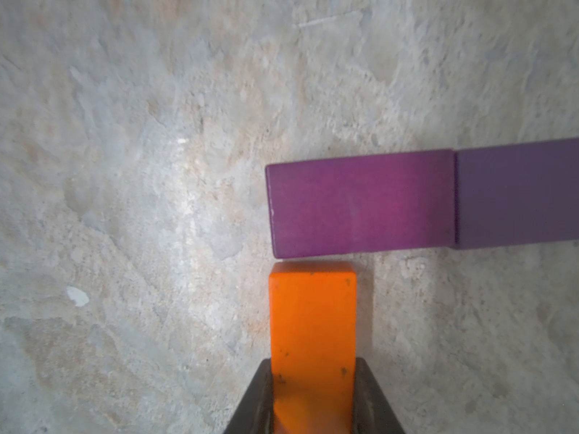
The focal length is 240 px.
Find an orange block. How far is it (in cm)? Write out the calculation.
Position in the image: (312, 312)
Edges: (271, 348), (355, 348)
Size in pixels = 355 - 271 = 84 px
True size: about 2.8 cm
Depth = focal length * true size / size in pixels = 240 * 2.8 / 84 = 8.0 cm
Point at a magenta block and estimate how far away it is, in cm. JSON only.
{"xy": [361, 203], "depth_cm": 8.2}
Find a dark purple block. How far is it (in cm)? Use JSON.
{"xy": [558, 191], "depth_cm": 8.0}
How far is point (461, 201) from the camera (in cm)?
8.1
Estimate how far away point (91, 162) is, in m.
0.097
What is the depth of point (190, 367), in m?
0.106
